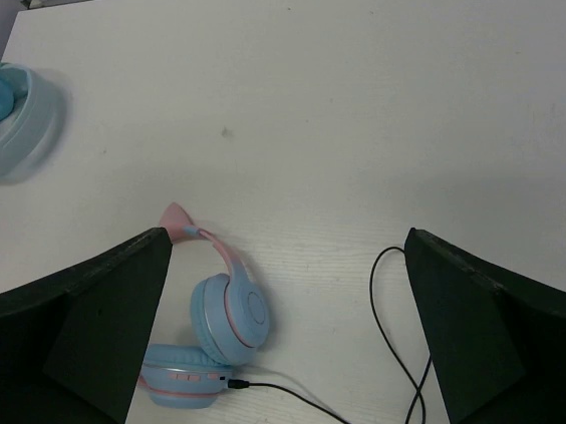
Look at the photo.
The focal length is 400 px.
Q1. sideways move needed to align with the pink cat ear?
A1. 0.139 metres left, approximately.

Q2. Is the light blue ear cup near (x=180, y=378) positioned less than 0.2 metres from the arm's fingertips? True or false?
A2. False

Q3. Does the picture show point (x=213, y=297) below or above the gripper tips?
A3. In the picture, point (x=213, y=297) is below the gripper tips.

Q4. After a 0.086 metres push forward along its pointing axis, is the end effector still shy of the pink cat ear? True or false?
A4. True

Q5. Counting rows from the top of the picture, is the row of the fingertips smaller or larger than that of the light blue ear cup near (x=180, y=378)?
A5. The row number is smaller for the fingertips.

